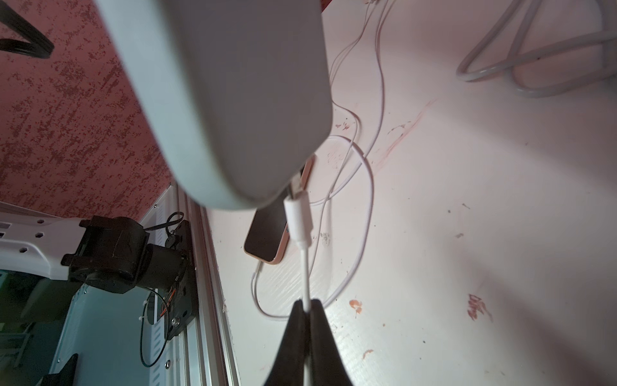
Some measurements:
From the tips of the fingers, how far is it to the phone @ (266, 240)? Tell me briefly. 201 millimetres.
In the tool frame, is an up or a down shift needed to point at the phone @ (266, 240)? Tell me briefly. It's down.
